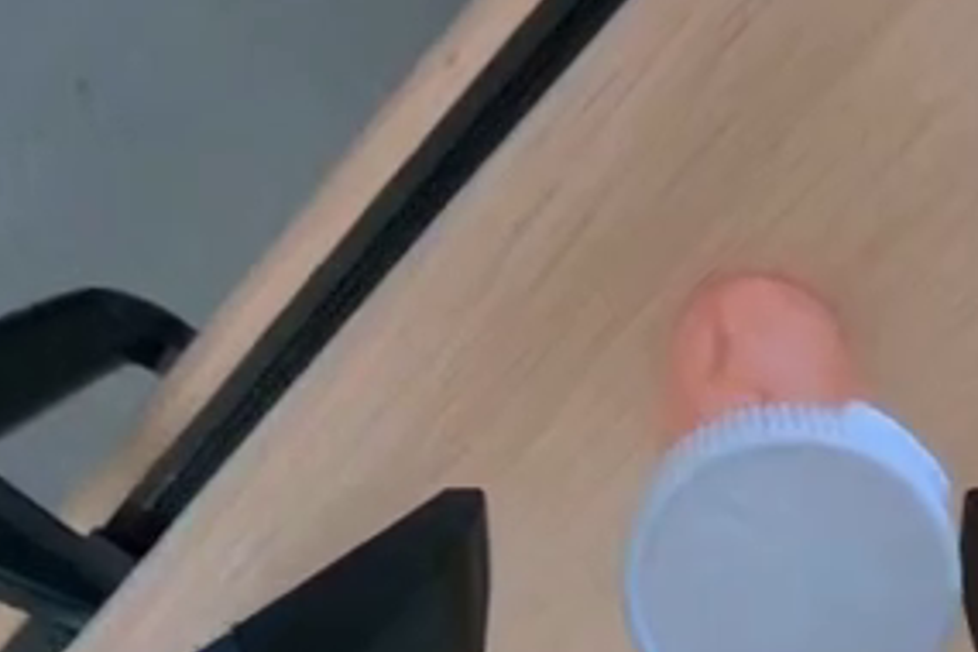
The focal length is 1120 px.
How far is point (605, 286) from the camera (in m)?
0.140
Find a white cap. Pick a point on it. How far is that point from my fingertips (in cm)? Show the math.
Where the fingertips would meet: pixel (750, 538), depth ≈ 11.0 cm
White cap: pixel (794, 540), depth ≈ 8.4 cm
Ahead = object depth - fingertip depth = 8.4 - 11.0 = -2.6 cm
Right of the fingertips ≈ 0.1 cm
Down from the fingertips ≈ -0.4 cm
Distance = √(ahead² + right² + down²) = √((-2.6)² + 0.1² + (-0.4)²) = 2.6 cm
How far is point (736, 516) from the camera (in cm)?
8.4
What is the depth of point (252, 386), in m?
0.280
